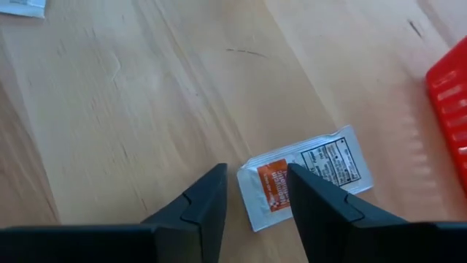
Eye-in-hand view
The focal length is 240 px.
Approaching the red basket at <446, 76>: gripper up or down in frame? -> Up.
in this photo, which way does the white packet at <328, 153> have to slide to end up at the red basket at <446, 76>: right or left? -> Right.
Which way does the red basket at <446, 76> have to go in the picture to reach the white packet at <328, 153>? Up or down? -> Down.
